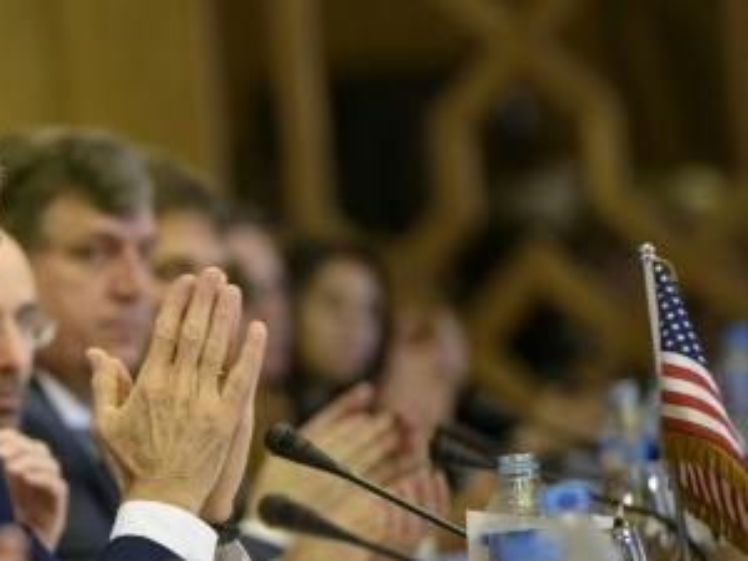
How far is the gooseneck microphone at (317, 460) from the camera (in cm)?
599.2
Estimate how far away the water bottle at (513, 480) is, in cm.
614.8
